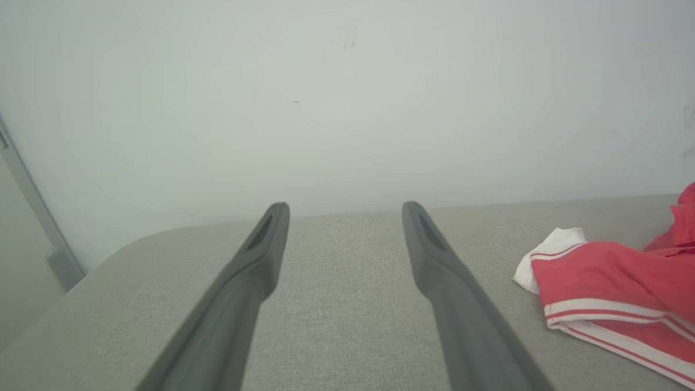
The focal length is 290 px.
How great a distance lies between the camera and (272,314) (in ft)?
0.93

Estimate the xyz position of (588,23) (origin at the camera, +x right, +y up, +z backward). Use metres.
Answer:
(0.429, 0.308, -0.477)

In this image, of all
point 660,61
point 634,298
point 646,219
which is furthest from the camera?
point 660,61

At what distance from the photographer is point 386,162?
0.60 meters

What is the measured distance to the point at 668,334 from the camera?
21.5 cm

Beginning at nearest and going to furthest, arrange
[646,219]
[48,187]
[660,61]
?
[646,219]
[660,61]
[48,187]

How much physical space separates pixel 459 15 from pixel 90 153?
77.5 centimetres

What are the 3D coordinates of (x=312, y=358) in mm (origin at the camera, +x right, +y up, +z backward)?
(-29, -135, -239)

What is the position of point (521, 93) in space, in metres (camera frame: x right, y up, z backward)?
(0.331, 0.195, -0.533)

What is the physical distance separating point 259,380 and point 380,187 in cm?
44.9

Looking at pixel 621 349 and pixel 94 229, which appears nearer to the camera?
pixel 621 349

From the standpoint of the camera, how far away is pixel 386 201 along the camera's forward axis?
63.6cm

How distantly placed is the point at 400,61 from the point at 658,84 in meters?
0.52

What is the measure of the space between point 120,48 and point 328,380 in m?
0.64

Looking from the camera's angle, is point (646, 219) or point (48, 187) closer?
point (646, 219)

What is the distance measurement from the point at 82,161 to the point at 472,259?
0.78 m

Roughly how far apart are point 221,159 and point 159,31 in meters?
0.25

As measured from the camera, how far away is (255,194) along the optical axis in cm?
63.3

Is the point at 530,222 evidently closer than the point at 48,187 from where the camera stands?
Yes

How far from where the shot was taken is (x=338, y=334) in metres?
0.26

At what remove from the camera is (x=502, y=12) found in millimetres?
475

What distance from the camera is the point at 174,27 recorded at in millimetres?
494

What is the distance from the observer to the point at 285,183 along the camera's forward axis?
0.62 meters
